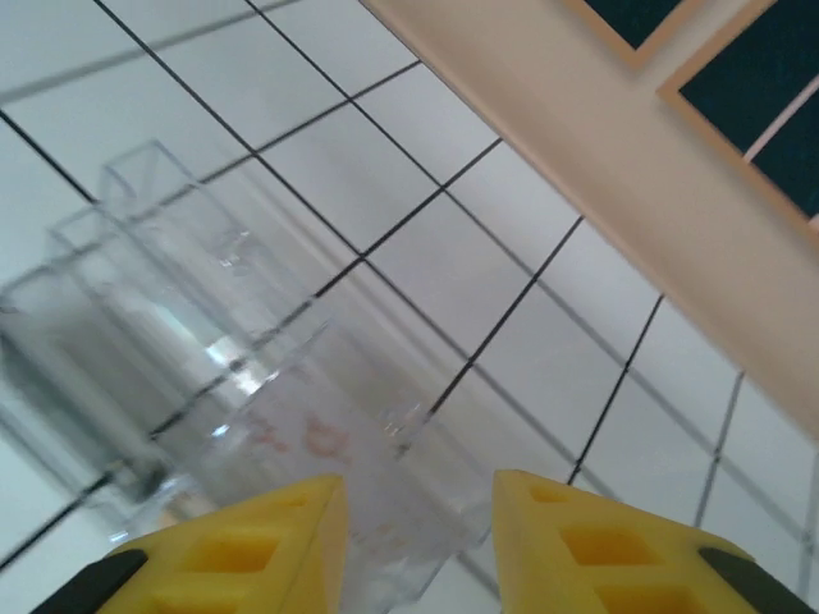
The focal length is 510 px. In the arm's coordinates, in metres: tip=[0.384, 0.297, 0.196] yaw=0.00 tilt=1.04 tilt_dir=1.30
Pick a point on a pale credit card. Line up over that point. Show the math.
Pale credit card: at (320, 441)
Going straight down, the gripper lands at: (262, 559)
Offset right in the picture ≈ 0.004 m
Offset up in the picture ≈ 0.035 m
Picture right, in the arm's axes = (cos(yaw), sin(yaw)) = (cos(0.00), sin(0.00)) = (1.000, 0.000)
Picture up, in the arm's axes = (-sin(yaw), cos(yaw)) = (0.000, 1.000)
Move = offset right × picture right + offset up × picture up = 0.004 × (1.000, 0.000) + 0.035 × (0.000, 1.000) = (0.004, 0.035) m
New position = tip + move = (0.384, 0.297) + (0.004, 0.035) = (0.388, 0.332) m
Distance to move = √(0.004² + 0.035²) = 0.035 m
Lined up before the move (within 0.02 m)? 0.035 ≥ 0.02, so no
